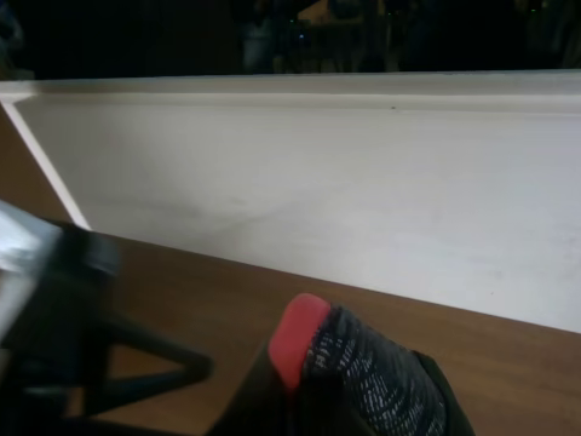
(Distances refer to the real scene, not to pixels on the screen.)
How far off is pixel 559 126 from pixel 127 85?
64.7cm

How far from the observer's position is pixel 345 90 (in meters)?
0.517

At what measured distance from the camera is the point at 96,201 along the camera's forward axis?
93.9 centimetres

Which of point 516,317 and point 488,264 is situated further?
point 516,317

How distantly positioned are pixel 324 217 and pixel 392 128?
206 millimetres

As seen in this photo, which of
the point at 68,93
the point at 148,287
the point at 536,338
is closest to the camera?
the point at 536,338

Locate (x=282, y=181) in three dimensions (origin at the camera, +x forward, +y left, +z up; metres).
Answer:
(0.656, 0.013, 0.062)

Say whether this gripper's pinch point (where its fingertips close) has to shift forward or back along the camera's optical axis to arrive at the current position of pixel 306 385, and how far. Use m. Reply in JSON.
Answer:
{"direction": "back", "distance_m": 0.026}

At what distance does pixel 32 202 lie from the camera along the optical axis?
0.900 m

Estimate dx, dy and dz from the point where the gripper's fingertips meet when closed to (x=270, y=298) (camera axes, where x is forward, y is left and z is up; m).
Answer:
(0.670, 0.038, -0.122)

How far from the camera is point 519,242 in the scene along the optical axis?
55.5 centimetres

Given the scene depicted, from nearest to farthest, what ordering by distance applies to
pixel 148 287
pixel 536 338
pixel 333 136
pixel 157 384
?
pixel 157 384 → pixel 333 136 → pixel 536 338 → pixel 148 287

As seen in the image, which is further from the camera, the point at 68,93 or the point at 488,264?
the point at 68,93

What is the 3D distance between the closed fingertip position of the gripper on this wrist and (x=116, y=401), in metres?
0.184

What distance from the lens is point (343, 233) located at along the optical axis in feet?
2.223

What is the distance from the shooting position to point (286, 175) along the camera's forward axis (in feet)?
2.119

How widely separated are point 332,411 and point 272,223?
26.57 inches

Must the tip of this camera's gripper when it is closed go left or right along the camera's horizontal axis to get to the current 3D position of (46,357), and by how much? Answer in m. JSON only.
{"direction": "left", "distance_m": 0.112}

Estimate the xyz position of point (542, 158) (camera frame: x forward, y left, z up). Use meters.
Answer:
(0.470, -0.303, 0.072)

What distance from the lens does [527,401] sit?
54.7 cm

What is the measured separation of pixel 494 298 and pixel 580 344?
0.444 feet

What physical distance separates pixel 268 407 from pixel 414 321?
66.8 cm

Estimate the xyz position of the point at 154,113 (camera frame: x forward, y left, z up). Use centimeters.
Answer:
(67.5, 23.6, 18.1)

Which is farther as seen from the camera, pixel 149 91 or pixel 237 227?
pixel 237 227

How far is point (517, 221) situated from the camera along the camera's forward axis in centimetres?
53.5

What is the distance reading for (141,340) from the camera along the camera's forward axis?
0.224m

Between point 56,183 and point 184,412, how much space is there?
64.8cm
